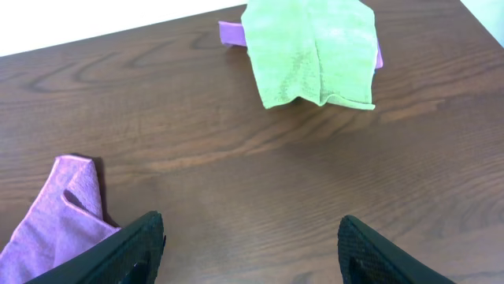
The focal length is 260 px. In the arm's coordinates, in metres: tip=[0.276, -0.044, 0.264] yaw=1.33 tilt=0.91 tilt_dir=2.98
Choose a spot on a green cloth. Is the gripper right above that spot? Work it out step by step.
Green cloth: at (310, 36)
Where the gripper would land: (269, 262)
Offset right in the picture ≈ 0.080 m
Offset up in the picture ≈ 0.345 m
Picture right, in the arm's axes = (cos(yaw), sin(yaw)) = (cos(1.33), sin(1.33)) = (0.238, 0.971)
Picture up, in the arm's axes = (-sin(yaw), cos(yaw)) = (-0.971, 0.238)
Move = offset right × picture right + offset up × picture up = 0.080 × (0.238, 0.971) + 0.345 × (-0.971, 0.238) = (-0.316, 0.160) m
Goal = tip + move = (0.276, -0.044) + (-0.316, 0.160) = (-0.040, 0.116) m
Length of the move = √((-0.316)² + 0.160²) = 0.354 m
Lined up (within 0.02 m)? 0.354 ≥ 0.02, so no
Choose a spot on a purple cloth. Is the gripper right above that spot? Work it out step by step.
Purple cloth: at (231, 31)
Where the gripper would land: (269, 262)
Offset right in the picture ≈ -0.056 m
Offset up in the picture ≈ 0.372 m
Picture right, in the arm's axes = (cos(yaw), sin(yaw)) = (cos(1.33), sin(1.33)) = (0.238, 0.971)
Picture up, in the arm's axes = (-sin(yaw), cos(yaw)) = (-0.971, 0.238)
Move = offset right × picture right + offset up × picture up = -0.056 × (0.238, 0.971) + 0.372 × (-0.971, 0.238) = (-0.375, 0.034) m
Goal = tip + move = (0.276, -0.044) + (-0.375, 0.034) = (-0.099, -0.010) m
Length of the move = √((-0.375)² + 0.034²) = 0.377 m
Lined up (within 0.02 m)? 0.377 ≥ 0.02, so no
